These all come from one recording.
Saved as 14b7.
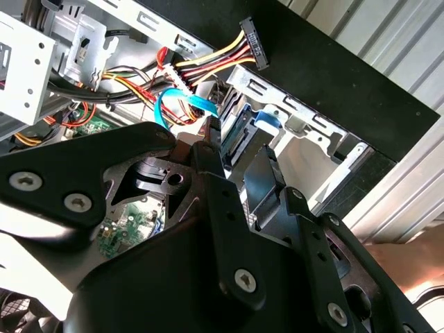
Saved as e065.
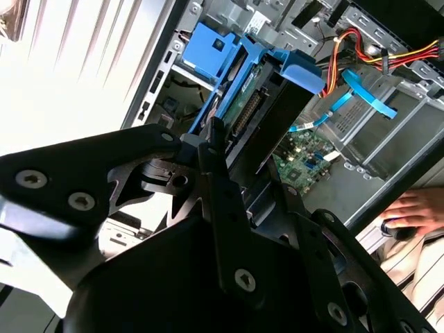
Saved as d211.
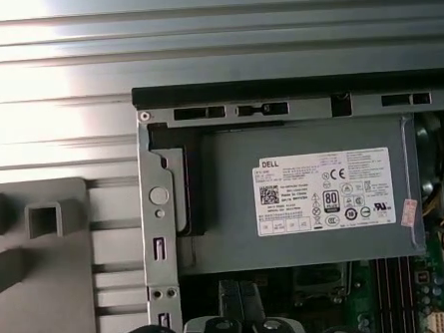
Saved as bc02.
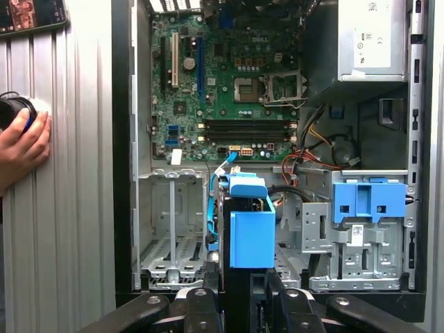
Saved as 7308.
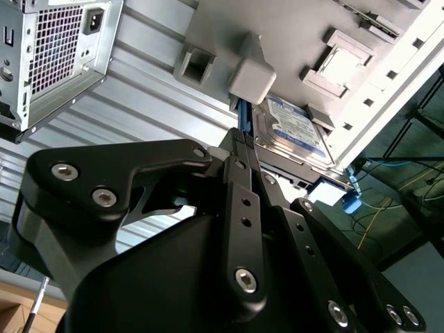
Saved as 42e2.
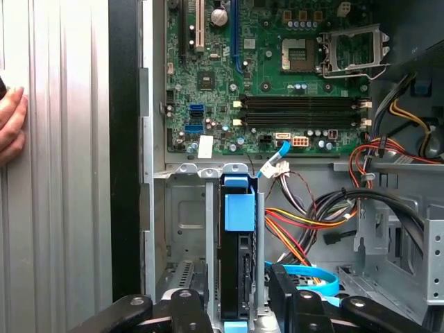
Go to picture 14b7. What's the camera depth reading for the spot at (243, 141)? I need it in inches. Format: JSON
{"estimate_in": 7.6}
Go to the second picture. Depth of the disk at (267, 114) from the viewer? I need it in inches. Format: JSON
{"estimate_in": 5.2}
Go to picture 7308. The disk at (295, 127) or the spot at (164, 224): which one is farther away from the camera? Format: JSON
{"estimate": "spot at (164, 224)"}
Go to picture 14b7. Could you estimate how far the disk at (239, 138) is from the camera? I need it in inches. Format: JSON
{"estimate_in": 7.6}
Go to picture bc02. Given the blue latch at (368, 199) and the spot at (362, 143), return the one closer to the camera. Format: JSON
{"estimate": "blue latch at (368, 199)"}
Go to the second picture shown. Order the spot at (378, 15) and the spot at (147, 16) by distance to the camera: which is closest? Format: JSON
{"estimate": "spot at (378, 15)"}
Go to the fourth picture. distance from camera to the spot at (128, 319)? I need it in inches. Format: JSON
{"estimate_in": 3.6}
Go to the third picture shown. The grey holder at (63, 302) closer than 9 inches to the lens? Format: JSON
{"estimate": false}
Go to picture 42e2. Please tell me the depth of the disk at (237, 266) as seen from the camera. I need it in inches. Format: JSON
{"estimate_in": 7.9}
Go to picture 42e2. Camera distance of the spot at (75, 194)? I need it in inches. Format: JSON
{"estimate_in": 13.9}
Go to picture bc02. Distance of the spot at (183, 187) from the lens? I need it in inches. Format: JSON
{"estimate_in": 18.8}
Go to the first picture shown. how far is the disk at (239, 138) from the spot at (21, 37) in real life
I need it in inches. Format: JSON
{"estimate_in": 5.6}
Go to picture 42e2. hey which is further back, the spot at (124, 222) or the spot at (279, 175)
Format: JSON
{"estimate": "spot at (279, 175)"}
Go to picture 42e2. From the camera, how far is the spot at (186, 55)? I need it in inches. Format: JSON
{"estimate_in": 12.8}
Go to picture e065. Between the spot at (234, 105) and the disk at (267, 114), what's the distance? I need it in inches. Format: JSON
{"estimate_in": 1.1}
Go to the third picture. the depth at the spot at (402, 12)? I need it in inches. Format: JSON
{"estimate_in": 15.2}
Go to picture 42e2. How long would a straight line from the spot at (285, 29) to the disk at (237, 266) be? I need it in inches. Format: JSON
{"estimate_in": 10.9}
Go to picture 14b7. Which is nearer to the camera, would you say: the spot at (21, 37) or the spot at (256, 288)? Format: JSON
{"estimate": "spot at (256, 288)"}
